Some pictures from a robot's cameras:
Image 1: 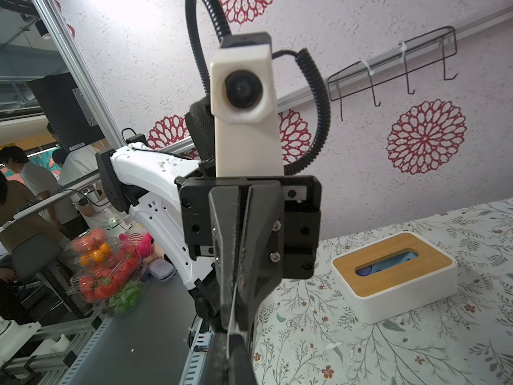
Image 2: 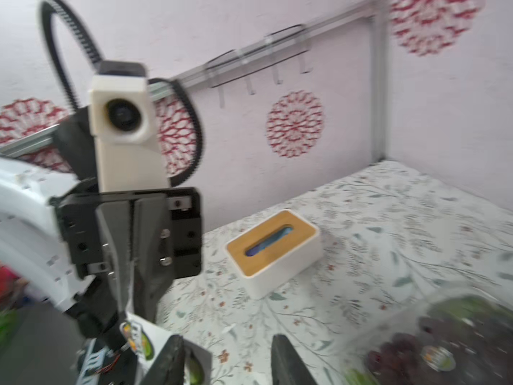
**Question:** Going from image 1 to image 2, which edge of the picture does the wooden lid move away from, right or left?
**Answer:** right

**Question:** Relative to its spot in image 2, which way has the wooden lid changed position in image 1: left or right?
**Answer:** right

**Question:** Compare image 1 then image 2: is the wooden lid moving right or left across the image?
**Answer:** left

